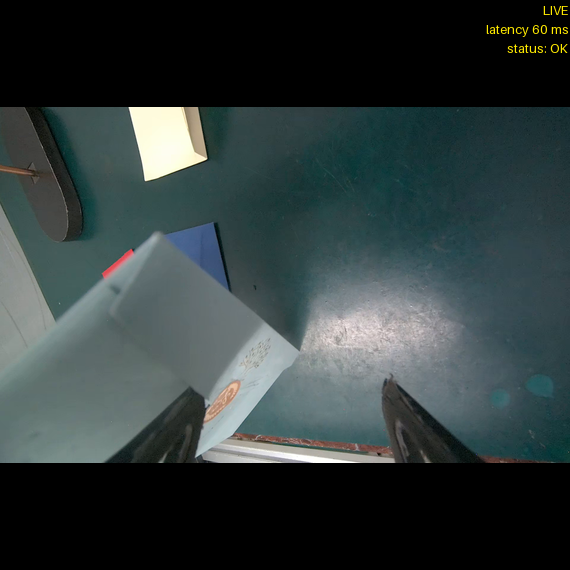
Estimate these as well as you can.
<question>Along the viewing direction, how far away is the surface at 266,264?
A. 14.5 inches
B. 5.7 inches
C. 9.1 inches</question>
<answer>C.</answer>
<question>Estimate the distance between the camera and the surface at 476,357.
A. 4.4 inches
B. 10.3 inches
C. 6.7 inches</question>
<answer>C.</answer>
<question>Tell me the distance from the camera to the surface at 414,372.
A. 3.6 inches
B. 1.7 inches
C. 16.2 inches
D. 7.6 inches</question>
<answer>D.</answer>
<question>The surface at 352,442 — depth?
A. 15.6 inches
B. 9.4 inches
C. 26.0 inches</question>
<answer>B.</answer>
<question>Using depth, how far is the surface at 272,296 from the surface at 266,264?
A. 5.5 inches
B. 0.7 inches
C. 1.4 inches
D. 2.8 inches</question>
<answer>C.</answer>
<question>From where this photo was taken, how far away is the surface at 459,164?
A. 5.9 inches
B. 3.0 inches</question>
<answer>A.</answer>
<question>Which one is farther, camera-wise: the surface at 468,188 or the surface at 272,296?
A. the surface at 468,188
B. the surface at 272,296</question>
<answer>B.</answer>
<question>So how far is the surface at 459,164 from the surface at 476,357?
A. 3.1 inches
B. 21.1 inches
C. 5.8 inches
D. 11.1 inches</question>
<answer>C.</answer>
